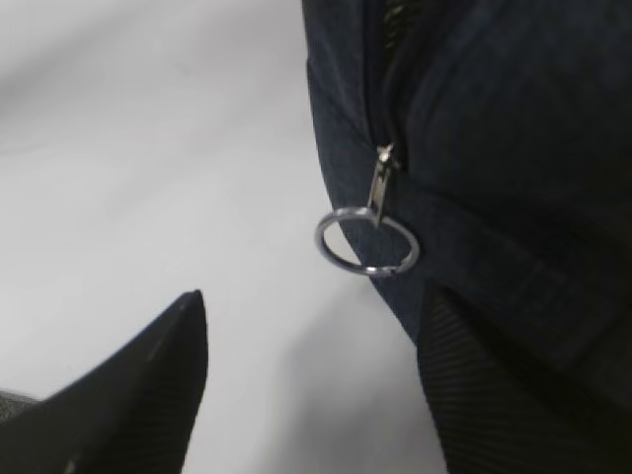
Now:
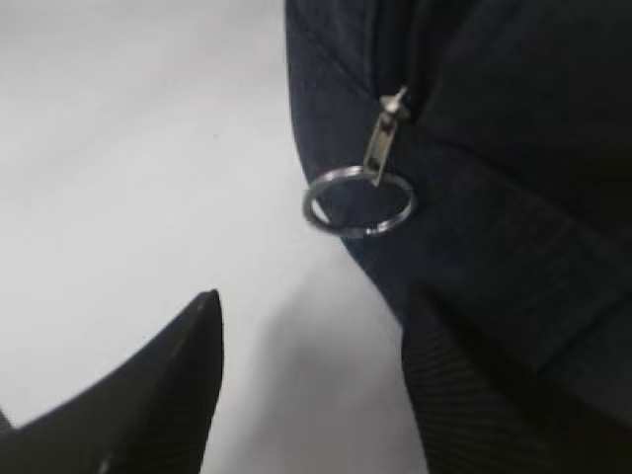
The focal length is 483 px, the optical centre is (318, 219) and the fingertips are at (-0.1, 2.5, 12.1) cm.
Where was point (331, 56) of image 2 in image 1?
[341, 115]
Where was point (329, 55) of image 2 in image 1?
[339, 114]
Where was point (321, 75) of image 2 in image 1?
[335, 129]
